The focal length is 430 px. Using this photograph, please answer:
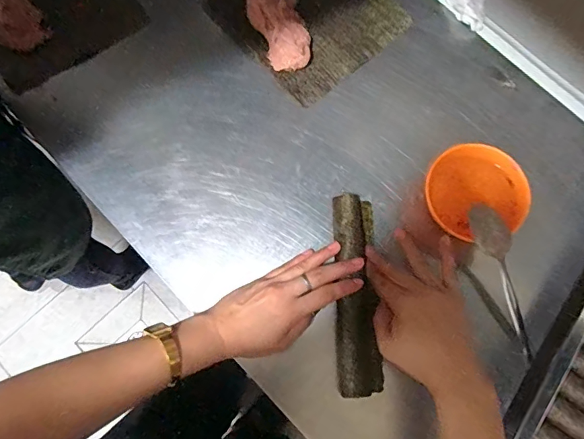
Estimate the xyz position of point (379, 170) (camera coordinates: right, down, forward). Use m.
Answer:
(0.102, -0.057, 0.503)

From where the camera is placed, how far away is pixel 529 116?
1.680 ft

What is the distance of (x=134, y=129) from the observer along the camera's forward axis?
0.501 m

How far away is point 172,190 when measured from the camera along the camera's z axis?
0.487 m

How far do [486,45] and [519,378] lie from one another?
39.1cm

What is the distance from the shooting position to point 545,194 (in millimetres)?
502

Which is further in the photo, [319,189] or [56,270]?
[56,270]

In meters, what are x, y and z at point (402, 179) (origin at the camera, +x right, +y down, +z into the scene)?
(0.128, -0.046, 0.501)

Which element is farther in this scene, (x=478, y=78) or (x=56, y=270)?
(x=56, y=270)

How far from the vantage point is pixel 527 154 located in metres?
0.503

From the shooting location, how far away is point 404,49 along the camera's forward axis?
0.533 meters

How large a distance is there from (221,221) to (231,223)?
1.1 cm

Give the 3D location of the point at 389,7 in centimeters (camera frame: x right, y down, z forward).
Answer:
(12.4, -26.9, 55.0)

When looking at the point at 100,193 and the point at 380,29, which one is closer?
the point at 100,193

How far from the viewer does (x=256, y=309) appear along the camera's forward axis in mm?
418

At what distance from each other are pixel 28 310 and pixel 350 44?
1.257 metres

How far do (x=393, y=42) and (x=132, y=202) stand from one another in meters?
0.367

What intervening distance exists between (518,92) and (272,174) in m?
0.312

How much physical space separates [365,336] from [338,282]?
6.1cm

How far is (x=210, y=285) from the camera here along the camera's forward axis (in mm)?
471

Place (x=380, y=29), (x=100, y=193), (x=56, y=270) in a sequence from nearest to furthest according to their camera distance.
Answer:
(x=100, y=193) < (x=380, y=29) < (x=56, y=270)

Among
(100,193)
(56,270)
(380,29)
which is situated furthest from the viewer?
(56,270)

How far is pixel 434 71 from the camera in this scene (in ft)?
1.737
